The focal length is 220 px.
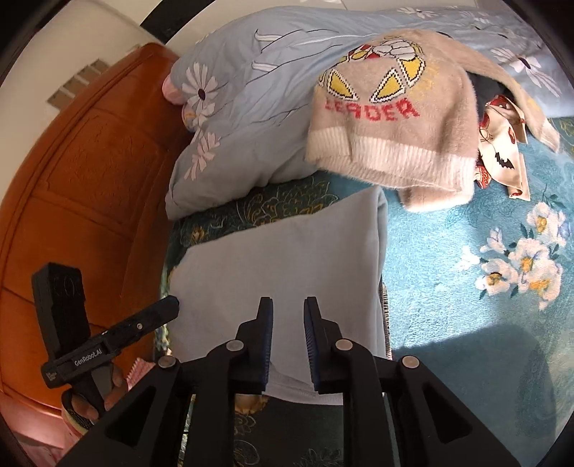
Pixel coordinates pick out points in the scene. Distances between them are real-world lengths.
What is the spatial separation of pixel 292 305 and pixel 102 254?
0.579 metres

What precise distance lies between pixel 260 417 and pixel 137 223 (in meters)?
0.617

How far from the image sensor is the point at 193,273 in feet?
0.811

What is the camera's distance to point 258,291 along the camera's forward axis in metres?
0.192

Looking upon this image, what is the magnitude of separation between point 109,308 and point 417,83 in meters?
0.803

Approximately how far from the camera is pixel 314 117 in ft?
1.053

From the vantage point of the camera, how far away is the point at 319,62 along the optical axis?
412 millimetres

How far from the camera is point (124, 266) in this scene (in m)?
0.507

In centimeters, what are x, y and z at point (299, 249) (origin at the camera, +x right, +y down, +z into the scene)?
(1.1, 0.1, 18.5)

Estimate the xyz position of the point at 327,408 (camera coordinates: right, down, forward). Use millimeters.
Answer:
(58, 227, 247)

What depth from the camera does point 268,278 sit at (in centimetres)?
19.2

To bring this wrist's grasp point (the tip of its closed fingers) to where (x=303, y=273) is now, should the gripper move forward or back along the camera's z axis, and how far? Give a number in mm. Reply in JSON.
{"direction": "forward", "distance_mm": 46}

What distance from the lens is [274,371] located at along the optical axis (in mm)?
157

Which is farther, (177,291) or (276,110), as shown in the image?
(276,110)

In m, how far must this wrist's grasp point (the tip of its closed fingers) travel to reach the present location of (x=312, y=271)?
0.049

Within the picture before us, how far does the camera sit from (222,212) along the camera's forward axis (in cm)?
53.2

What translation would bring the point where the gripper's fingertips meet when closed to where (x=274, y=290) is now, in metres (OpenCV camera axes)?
(-0.012, 0.000, 0.055)

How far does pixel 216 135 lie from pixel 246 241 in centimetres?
45.2

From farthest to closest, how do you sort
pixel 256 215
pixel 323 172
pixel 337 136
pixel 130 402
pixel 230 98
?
pixel 230 98
pixel 256 215
pixel 323 172
pixel 337 136
pixel 130 402

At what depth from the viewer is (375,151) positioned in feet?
0.957

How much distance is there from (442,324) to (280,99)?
23.01 inches

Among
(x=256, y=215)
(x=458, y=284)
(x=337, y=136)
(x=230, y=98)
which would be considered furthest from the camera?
(x=230, y=98)

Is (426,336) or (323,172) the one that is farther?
(323,172)

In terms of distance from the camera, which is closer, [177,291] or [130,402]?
[130,402]

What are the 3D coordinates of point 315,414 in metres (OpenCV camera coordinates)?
(0.042, 0.242, 0.251)

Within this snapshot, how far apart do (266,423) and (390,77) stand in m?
0.559

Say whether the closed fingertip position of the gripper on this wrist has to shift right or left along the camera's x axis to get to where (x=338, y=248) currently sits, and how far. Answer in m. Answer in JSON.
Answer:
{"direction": "right", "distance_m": 0.038}
